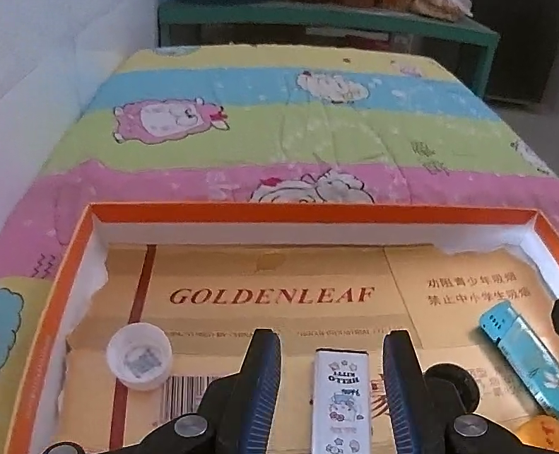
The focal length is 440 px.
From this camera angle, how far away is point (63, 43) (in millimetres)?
383

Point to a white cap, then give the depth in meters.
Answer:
[140, 357], 0.186 meters

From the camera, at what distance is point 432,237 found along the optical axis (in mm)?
275

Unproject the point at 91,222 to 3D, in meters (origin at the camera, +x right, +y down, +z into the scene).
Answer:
(-0.114, -0.003, 0.248)

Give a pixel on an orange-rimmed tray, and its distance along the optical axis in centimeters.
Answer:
(315, 212), 26.1 centimeters

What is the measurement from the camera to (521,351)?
0.649 ft

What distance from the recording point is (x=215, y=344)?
0.210 m

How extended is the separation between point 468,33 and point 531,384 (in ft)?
3.176

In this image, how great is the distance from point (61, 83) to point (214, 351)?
1.115 feet

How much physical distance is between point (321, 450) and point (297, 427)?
0.068 ft

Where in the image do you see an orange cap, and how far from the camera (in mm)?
[545, 431], 159 mm

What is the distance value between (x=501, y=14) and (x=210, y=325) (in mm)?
2097

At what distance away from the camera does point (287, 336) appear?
8.59 inches

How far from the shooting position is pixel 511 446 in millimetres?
65

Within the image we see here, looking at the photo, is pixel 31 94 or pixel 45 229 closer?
pixel 45 229

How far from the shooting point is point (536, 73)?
1885mm

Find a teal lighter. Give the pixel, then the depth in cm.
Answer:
[531,364], 19.2 cm

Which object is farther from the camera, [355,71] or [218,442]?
[355,71]

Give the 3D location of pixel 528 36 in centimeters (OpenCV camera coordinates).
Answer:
(120.4, -96.1, 175.8)

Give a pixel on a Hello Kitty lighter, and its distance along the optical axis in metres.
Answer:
[340,435], 0.164 metres

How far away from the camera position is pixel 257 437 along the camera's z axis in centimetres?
8.6
